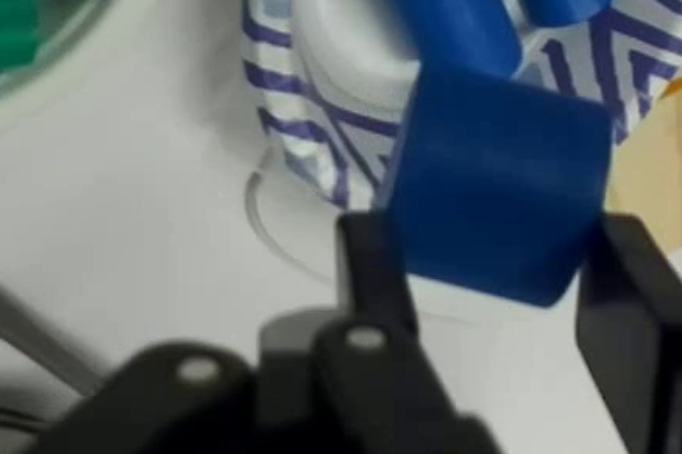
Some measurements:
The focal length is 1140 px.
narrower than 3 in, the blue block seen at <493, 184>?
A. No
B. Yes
B. Yes
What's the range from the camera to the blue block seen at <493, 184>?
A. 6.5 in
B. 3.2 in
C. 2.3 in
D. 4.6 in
A. 6.5 in
